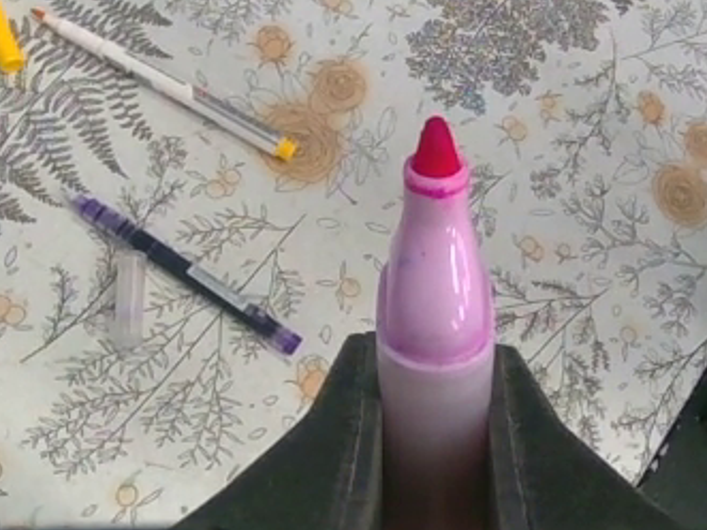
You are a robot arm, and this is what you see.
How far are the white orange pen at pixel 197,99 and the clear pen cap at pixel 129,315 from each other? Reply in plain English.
roughly 4.3 inches
